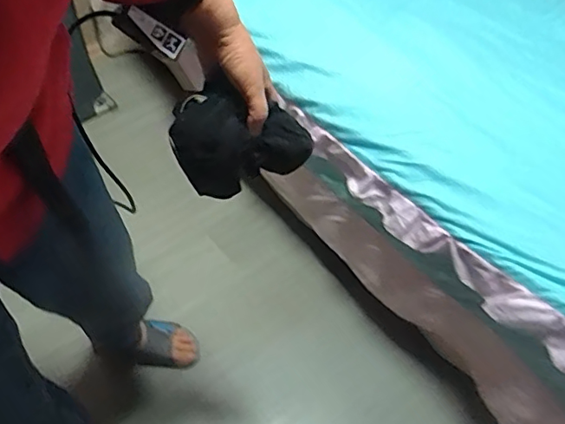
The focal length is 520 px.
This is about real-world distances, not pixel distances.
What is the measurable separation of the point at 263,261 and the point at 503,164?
25.90 inches

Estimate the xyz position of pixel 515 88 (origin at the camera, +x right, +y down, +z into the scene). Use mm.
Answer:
(406, -221, 1000)

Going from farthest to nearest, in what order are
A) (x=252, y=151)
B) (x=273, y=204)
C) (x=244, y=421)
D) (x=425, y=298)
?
(x=273, y=204), (x=244, y=421), (x=425, y=298), (x=252, y=151)

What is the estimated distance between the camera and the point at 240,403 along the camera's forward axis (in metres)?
1.195

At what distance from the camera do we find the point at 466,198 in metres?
0.886

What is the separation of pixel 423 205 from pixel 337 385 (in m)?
0.541

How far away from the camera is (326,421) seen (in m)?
1.214

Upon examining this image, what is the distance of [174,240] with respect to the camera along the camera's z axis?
1.365m

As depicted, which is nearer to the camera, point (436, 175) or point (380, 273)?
point (436, 175)

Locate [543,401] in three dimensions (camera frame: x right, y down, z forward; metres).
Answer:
(0.430, 0.319, 0.954)

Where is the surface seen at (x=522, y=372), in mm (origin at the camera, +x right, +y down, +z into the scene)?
(387, 264, 929)

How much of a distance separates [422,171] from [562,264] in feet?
0.806

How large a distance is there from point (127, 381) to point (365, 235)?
0.625 meters

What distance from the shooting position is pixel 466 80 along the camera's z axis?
1.043 m

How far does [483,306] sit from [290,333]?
539 mm

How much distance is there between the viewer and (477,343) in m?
0.995

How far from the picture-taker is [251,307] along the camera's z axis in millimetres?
1333

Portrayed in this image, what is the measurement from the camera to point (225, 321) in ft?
4.280

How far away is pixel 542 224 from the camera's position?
84.9 centimetres

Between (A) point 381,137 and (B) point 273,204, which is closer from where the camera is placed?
(A) point 381,137

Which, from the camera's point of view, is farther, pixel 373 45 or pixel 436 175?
pixel 373 45

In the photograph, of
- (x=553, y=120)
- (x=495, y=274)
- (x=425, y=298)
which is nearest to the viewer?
(x=495, y=274)

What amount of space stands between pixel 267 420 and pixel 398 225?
547 millimetres
